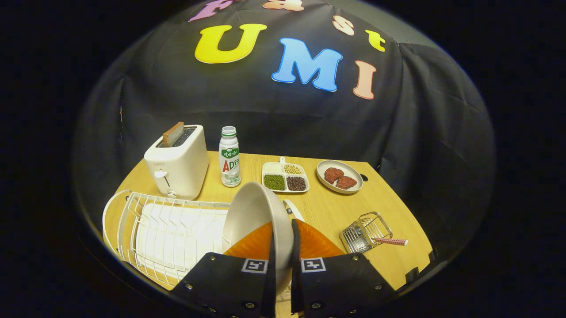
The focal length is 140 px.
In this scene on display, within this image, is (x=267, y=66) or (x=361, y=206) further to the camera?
(x=267, y=66)

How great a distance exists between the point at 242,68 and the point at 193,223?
0.669 m

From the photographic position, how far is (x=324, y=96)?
64.8cm

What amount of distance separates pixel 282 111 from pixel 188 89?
18.59 inches

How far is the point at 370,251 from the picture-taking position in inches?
10.28

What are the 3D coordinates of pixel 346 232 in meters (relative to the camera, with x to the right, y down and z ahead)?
(0.147, 0.188, 0.295)

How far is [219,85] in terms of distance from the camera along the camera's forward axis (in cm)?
48.8

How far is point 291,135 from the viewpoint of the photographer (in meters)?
0.727

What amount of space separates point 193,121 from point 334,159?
32.71 inches

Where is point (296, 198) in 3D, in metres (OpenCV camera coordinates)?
(0.028, 0.115, 0.418)

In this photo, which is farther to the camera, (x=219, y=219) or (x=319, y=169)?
(x=319, y=169)

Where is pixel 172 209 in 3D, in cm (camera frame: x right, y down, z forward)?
(-28.6, 12.8, 26.3)

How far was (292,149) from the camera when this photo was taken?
2.544 feet

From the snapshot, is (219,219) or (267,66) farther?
(267,66)

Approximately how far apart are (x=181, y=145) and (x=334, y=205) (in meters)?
0.466

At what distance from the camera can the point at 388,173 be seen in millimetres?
851

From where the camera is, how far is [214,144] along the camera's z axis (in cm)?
63.3

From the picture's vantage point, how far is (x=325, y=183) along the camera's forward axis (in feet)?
1.570

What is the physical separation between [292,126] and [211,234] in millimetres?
629

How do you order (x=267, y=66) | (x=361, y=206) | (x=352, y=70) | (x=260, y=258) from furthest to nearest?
(x=352, y=70) → (x=267, y=66) → (x=361, y=206) → (x=260, y=258)

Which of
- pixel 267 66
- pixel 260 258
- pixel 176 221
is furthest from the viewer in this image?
pixel 267 66

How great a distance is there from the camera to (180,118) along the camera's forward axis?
19.75 inches

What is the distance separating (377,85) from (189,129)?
1.038 meters
